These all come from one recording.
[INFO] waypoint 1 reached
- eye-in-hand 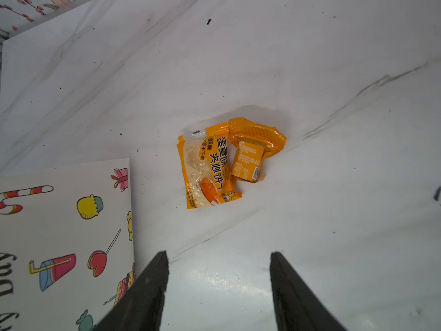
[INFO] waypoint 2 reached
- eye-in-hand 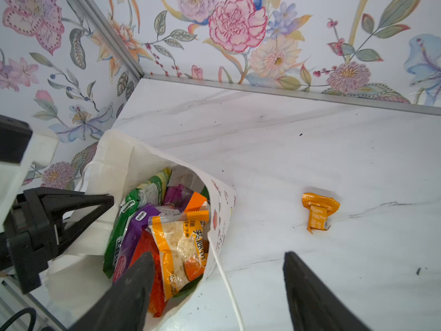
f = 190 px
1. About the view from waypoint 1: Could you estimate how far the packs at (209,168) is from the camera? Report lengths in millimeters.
approximately 229 millimetres
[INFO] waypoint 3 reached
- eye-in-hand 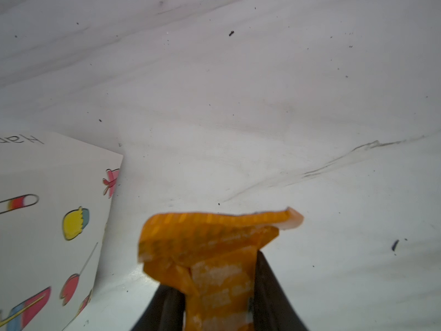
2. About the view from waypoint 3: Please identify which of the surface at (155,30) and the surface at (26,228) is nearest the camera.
the surface at (26,228)
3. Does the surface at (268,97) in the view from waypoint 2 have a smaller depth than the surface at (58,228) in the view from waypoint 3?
no
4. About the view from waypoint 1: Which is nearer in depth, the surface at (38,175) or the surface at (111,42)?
the surface at (38,175)
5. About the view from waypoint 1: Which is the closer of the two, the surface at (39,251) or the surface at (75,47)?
the surface at (39,251)
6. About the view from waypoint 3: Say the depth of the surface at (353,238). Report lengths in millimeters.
approximately 226 millimetres
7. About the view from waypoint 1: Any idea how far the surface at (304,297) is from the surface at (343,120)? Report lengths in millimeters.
approximately 191 millimetres
